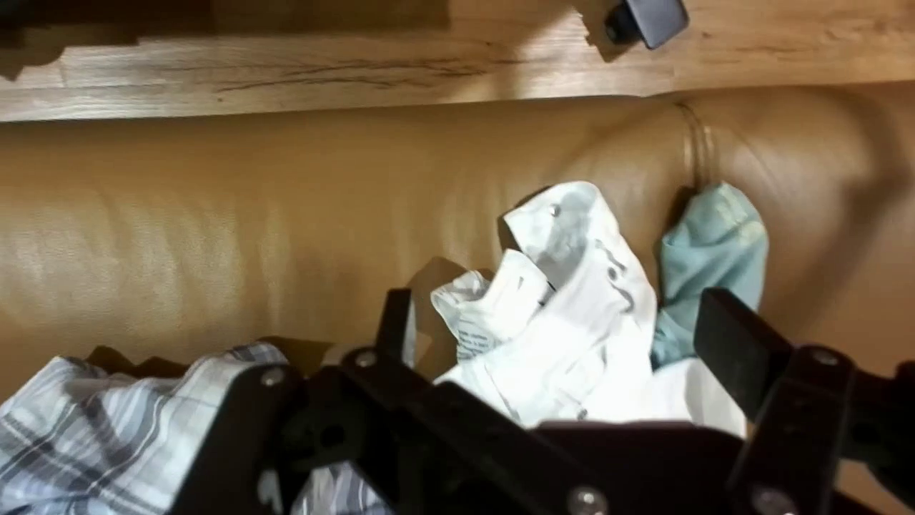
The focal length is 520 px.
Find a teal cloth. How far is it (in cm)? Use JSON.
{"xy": [718, 247], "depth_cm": 41.3}
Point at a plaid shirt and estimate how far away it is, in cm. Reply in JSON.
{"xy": [100, 436], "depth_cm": 27.0}
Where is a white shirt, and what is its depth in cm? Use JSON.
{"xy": [572, 347], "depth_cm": 35.2}
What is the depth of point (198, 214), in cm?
35.1
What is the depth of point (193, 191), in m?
0.351
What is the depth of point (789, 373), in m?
0.110
